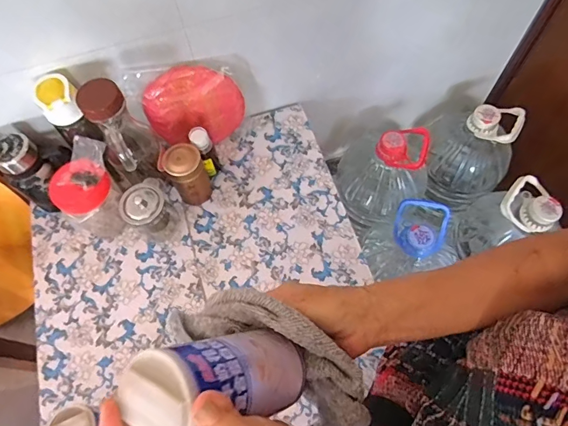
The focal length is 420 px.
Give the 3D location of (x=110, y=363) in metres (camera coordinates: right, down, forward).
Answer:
(-0.288, 0.249, 0.701)

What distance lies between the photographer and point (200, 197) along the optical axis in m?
0.786

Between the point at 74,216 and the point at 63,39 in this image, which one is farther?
the point at 74,216

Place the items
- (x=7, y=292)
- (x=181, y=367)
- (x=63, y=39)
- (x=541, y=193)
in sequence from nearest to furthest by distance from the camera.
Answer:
(x=181, y=367), (x=63, y=39), (x=541, y=193), (x=7, y=292)

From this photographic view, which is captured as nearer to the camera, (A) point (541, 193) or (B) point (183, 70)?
(B) point (183, 70)

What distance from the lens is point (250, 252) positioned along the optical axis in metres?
0.767

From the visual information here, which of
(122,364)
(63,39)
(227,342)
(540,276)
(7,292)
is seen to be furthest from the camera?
(7,292)

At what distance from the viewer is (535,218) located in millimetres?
857

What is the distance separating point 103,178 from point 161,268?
187mm

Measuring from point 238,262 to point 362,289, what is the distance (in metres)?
0.443

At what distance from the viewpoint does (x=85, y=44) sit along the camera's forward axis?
63.0 centimetres

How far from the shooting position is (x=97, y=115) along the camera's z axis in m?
0.616

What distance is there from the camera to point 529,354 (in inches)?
10.58

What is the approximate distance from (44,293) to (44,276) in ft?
0.110

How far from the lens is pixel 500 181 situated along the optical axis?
103.2 centimetres

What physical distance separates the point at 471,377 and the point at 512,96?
0.850m

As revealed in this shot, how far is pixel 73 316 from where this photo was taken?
0.739m

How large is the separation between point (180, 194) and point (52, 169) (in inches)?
8.99

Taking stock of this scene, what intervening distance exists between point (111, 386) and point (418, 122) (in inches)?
36.90

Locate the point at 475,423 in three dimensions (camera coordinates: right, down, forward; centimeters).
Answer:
(13.4, 14.6, 29.4)

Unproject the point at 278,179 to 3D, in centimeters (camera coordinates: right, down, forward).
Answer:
(-1.1, -6.6, 82.5)

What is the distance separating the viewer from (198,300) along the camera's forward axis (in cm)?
73.8
